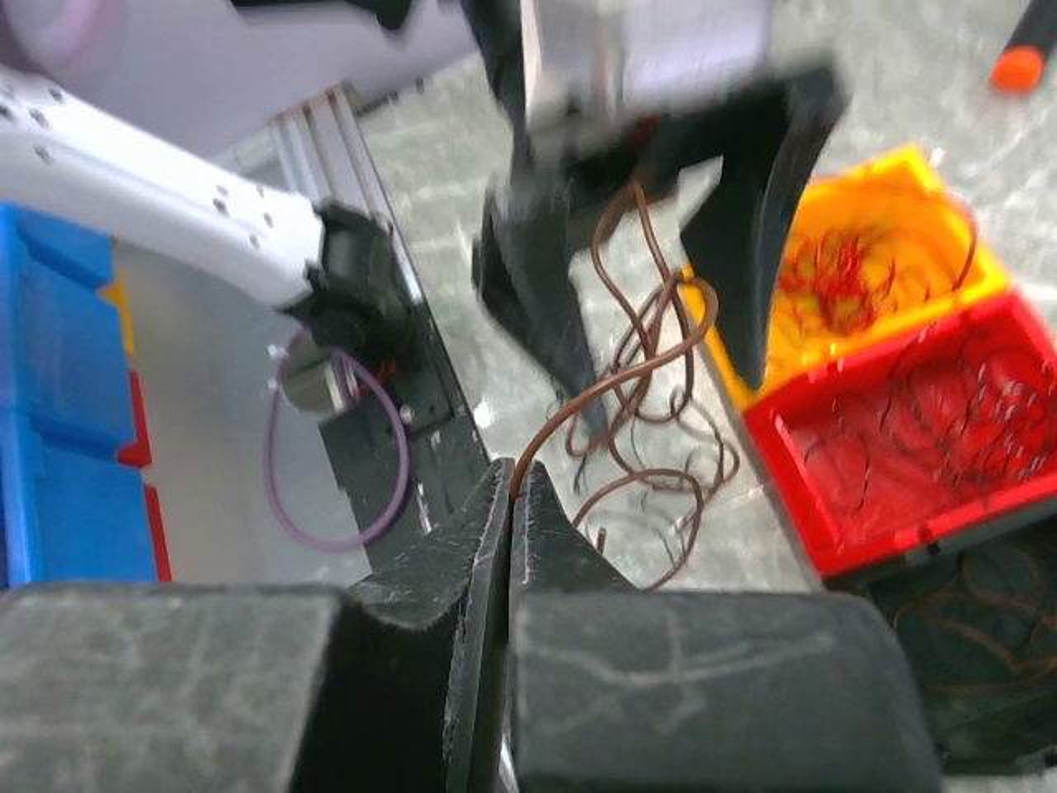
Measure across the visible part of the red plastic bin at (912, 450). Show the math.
Real span ≈ 12.8 cm
Edges: (883, 343), (964, 546)
Span in pixels = sqrt((964 - 883)^2 + (546 - 343)^2) = 219 px
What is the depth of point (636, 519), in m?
0.485
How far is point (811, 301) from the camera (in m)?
0.502
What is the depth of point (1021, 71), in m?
0.505
